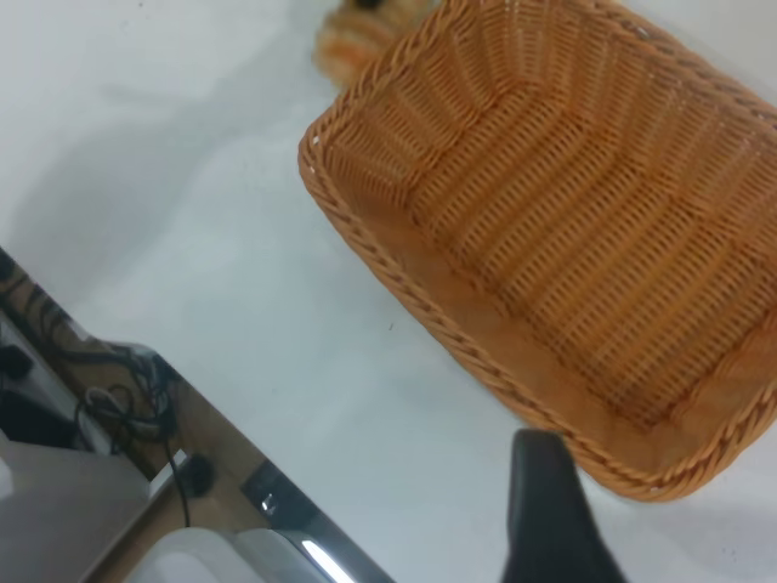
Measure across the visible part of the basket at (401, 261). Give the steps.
True size ≈ 21.1 cm
Edge pixels: (458, 362), (725, 75)
Size in the image = √((725 − 458)² + (362 − 75)²) = 392 px
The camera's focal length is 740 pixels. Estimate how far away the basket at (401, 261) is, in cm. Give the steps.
Distance from the camera = focal length × true size ÷ size in the image = 740 × 21.1 ÷ 392 = 39.8 cm
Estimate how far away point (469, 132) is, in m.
0.51
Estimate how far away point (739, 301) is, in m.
0.43
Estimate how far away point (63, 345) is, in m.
1.60
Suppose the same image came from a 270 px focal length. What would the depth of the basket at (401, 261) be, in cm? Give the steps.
Distance from the camera = focal length × true size ÷ size in the image = 270 × 21.1 ÷ 392 = 14.5 cm
